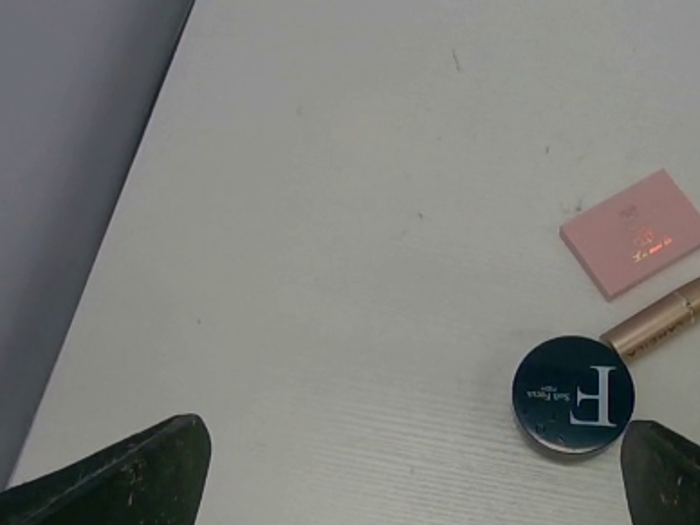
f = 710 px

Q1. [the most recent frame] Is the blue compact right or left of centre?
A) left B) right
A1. B

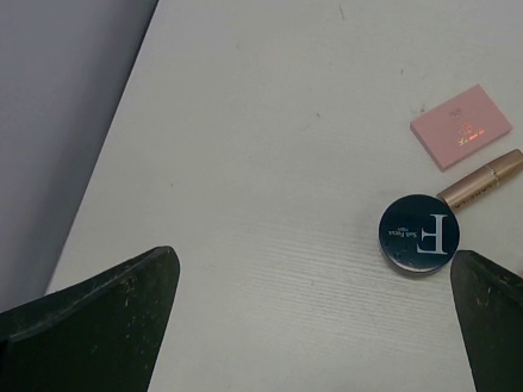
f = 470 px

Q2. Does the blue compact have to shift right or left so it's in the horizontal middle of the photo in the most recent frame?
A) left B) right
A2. A

